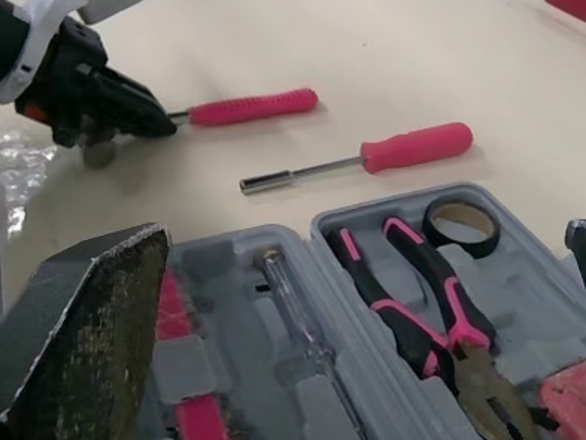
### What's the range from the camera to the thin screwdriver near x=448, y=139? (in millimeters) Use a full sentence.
In camera coordinates, the thin screwdriver near x=448, y=139 has a depth of 397 mm.

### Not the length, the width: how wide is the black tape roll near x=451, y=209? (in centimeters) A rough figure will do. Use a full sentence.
Edge to edge, the black tape roll near x=451, y=209 spans 4 cm.

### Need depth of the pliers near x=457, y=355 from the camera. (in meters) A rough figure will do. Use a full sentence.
The distance between the lens and the pliers near x=457, y=355 is 0.26 m.

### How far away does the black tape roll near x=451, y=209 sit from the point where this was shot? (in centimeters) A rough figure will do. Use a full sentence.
Along the camera's viewing axis, the black tape roll near x=451, y=209 is 34 cm out.

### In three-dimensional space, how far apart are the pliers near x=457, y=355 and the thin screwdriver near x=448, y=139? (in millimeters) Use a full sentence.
The distance from the pliers near x=457, y=355 to the thin screwdriver near x=448, y=139 is 178 mm.

